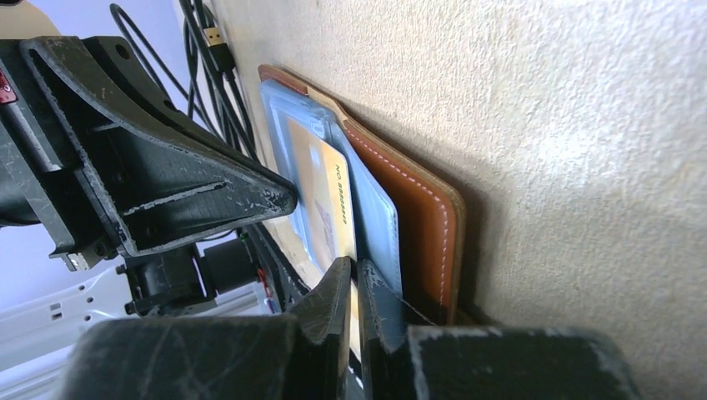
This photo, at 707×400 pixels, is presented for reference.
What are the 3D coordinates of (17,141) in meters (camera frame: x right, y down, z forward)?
(-0.138, -0.026, 0.144)

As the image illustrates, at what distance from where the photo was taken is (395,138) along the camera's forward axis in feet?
0.364

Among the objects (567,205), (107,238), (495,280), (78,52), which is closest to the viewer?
(567,205)

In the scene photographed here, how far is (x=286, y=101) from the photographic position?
0.164 meters

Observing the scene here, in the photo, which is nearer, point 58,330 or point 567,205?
point 567,205

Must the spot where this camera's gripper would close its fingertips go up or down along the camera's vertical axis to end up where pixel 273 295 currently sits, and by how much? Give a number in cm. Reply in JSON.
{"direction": "down", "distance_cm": 8.4}

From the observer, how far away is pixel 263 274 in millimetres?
455

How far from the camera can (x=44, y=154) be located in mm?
149

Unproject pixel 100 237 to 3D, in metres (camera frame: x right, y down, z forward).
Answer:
(-0.123, 0.016, 0.170)

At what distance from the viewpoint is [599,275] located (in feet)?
0.213

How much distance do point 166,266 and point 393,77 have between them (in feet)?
1.300

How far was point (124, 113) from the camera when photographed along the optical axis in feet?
0.512

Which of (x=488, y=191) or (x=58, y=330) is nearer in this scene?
(x=488, y=191)

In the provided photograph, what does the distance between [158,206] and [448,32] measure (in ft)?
0.536

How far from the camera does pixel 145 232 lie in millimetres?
181

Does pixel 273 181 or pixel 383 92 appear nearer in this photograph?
pixel 383 92

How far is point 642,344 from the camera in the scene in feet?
0.203

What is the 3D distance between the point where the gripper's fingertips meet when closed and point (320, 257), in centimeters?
4.9

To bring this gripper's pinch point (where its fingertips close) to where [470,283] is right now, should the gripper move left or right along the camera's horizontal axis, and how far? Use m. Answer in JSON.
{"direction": "right", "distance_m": 0.033}

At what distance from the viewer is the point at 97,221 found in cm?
17.2

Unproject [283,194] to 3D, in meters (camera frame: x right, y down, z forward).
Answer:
(-0.038, -0.005, 0.182)

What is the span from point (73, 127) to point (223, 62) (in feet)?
0.481

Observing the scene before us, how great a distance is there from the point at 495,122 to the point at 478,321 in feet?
0.189

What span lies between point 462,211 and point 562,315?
0.100ft

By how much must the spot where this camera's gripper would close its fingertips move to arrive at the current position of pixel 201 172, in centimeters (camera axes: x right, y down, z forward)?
(-7.5, -4.2, 2.7)

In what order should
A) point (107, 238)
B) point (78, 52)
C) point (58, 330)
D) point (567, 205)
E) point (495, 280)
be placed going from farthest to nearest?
point (58, 330)
point (107, 238)
point (78, 52)
point (495, 280)
point (567, 205)

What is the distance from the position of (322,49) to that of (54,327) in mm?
414
